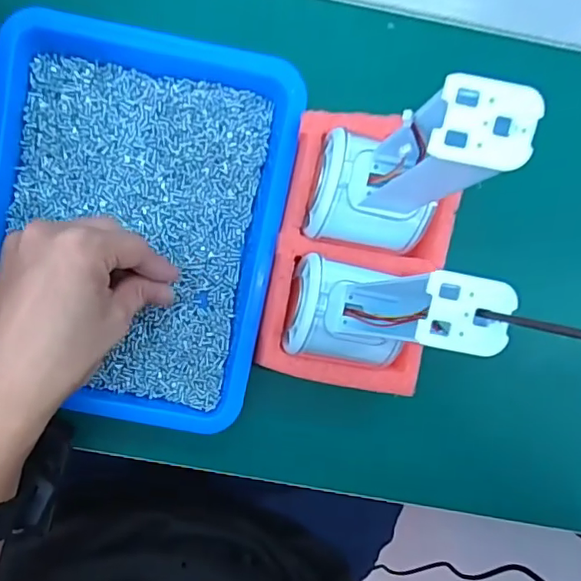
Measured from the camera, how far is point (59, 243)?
0.234m

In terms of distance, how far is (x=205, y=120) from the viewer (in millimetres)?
335

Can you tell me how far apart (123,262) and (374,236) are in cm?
13.4

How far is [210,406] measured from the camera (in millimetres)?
326

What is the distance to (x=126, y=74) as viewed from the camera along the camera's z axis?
12.84 inches

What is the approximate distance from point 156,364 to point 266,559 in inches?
7.43

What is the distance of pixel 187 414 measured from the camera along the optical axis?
1.055 feet

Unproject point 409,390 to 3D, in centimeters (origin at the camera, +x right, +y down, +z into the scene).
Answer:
(6.6, 6.0, 32.7)

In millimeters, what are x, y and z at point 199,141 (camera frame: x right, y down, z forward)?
(-57, -87, 336)

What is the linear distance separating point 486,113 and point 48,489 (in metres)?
0.266

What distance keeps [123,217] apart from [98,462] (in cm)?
27.0

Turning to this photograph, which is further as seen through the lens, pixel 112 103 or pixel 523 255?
pixel 523 255

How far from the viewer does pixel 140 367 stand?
319mm

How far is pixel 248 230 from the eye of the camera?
34.4 centimetres

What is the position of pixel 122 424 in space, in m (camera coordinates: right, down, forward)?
(-0.112, 0.089, 0.334)

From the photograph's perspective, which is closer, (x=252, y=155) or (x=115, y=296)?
(x=115, y=296)

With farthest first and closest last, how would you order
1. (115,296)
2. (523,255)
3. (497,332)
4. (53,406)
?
1. (523,255)
2. (115,296)
3. (53,406)
4. (497,332)

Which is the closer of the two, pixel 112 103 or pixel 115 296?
pixel 115 296

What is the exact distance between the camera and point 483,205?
0.580 m

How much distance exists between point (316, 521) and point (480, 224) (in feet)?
1.087

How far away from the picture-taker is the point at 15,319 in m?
0.229

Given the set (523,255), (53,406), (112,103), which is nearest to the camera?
(53,406)

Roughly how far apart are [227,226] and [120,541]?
0.819 feet
